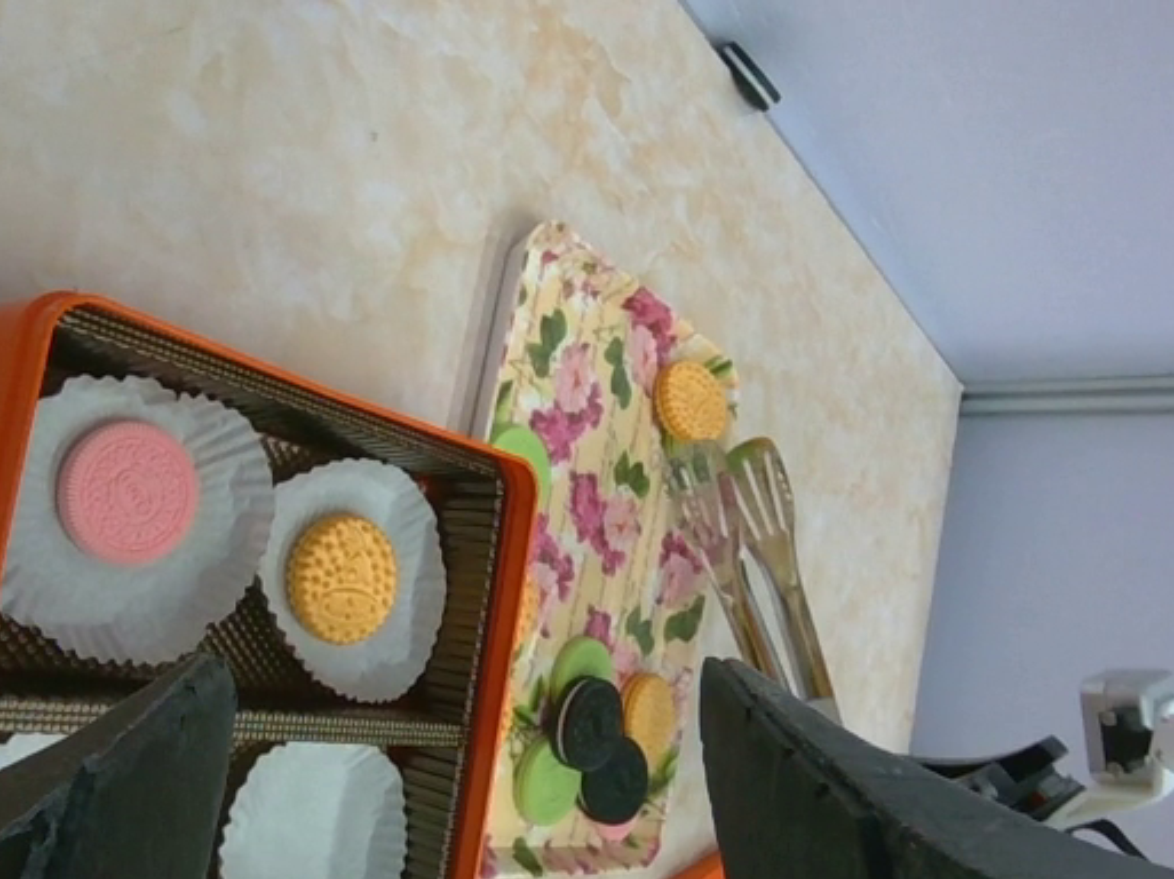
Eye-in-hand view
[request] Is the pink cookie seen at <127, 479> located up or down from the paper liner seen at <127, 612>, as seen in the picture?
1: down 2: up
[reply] 2: up
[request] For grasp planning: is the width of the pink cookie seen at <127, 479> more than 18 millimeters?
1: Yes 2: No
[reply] 1: Yes
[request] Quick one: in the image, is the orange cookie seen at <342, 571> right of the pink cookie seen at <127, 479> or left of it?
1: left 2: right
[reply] 2: right
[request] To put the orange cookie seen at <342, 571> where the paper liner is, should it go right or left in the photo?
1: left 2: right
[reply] 1: left
